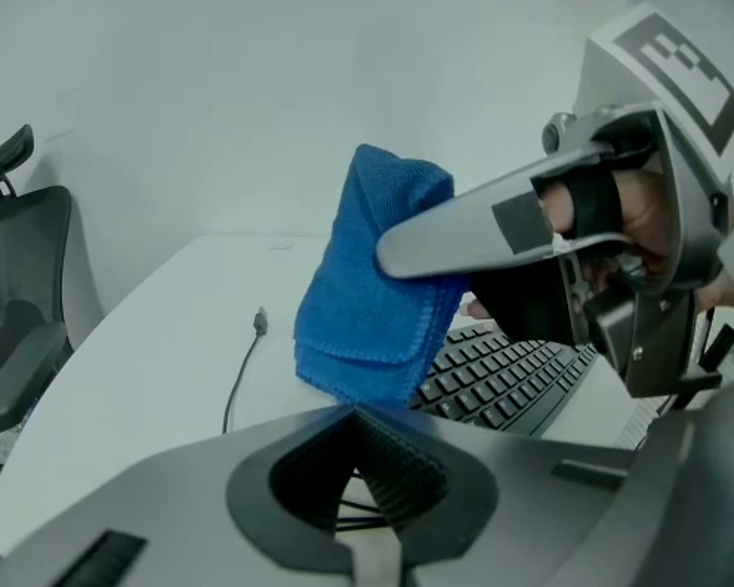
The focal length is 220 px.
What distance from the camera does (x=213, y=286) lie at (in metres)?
0.269

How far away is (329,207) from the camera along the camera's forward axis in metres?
0.516

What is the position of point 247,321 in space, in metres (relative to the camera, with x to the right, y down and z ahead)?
(-0.127, 0.030, 0.220)

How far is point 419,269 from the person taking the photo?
0.093m

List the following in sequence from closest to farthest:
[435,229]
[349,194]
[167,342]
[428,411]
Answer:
1. [435,229]
2. [349,194]
3. [428,411]
4. [167,342]

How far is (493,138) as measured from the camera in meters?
0.541

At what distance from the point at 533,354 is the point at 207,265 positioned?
473mm

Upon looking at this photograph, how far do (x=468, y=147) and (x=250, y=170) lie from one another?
1.875 feet

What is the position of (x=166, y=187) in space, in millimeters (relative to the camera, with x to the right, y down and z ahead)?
(-455, -246, 373)

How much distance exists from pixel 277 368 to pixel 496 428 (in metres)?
0.173

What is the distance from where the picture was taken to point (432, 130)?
0.493 m

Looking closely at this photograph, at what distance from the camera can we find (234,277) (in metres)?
0.301

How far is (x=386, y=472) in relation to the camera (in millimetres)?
74

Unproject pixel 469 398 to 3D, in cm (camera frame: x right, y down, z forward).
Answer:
(7.6, 7.7, 14.9)

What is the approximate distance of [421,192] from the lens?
0.279ft

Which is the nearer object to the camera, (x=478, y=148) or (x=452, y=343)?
(x=452, y=343)

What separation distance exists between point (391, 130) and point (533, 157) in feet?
1.764

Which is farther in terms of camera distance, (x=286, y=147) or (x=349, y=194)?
(x=286, y=147)

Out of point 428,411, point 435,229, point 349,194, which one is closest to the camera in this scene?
point 435,229

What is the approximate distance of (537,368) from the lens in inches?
7.56

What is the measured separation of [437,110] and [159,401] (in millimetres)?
736

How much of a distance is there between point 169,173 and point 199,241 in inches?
7.11

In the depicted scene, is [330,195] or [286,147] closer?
[286,147]
